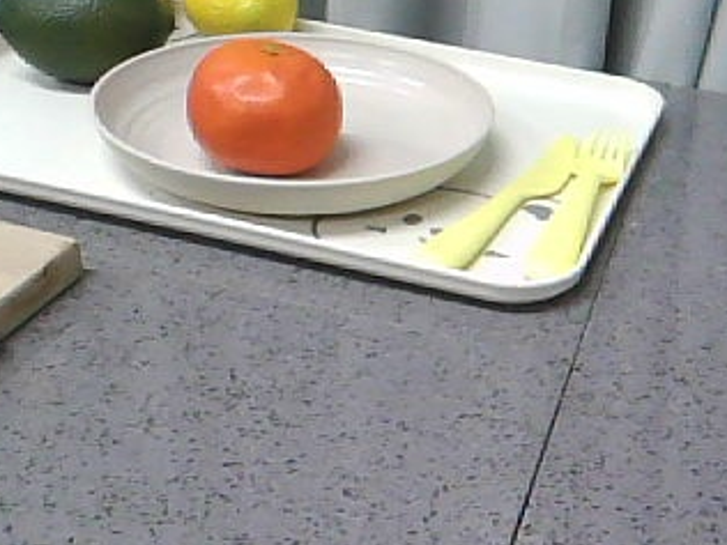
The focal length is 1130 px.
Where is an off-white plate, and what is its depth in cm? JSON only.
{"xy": [417, 116], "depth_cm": 62.2}
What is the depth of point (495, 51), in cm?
75.9
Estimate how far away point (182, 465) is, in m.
0.38
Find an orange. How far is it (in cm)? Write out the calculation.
Pixel: (263, 104)
Edges: (187, 106), (341, 106)
Apparent span = 341 − 187 = 154 px
Real span ≈ 7.1 cm
Depth = focal length × real span ÷ apparent span = 1130 × 7.1 ÷ 154 = 52.1 cm
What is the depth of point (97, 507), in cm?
36.0
